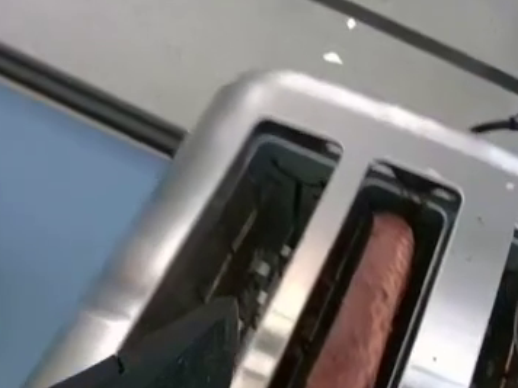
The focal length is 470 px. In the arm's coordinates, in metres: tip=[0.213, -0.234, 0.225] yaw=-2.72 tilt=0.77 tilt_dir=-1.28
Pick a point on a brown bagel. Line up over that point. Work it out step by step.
Brown bagel: pixel (354, 339)
Where the gripper would land: (346, 343)
Gap right in the picture: about 0.003 m
Gap up in the picture: about 0.001 m
Picture right, in the arm's axes = (cos(yaw), sin(yaw)) = (cos(-2.72), sin(-2.72)) = (-0.912, -0.409)
Picture up, in the arm's axes = (-sin(yaw), cos(yaw)) = (0.409, -0.912)
Move = gap right * picture right + gap up * picture up = 0.003 * (-0.912, -0.409) + 0.001 * (0.409, -0.912) = (-0.002, -0.002) m
Goal = tip + move = (0.213, -0.234) + (-0.002, -0.002) = (0.211, -0.236) m
Distance to move = sqrt((-0.002)^2 + (-0.002)^2) = 0.003 m
Lined up before moving (within 0.02 m)? 0.003 < 0.02, so yes
